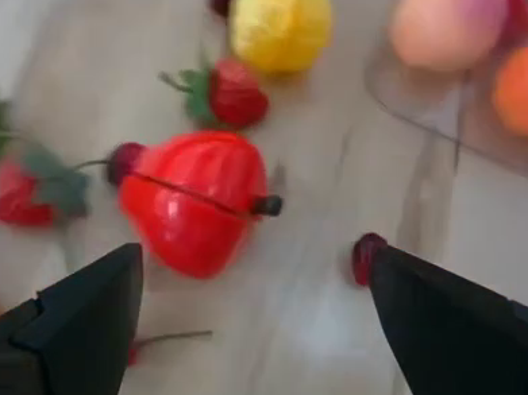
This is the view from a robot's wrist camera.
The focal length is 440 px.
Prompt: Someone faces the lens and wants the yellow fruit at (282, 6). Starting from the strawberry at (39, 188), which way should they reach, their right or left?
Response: Left

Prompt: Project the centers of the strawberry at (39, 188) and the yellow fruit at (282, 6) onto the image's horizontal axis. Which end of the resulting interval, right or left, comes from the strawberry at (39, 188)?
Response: Left

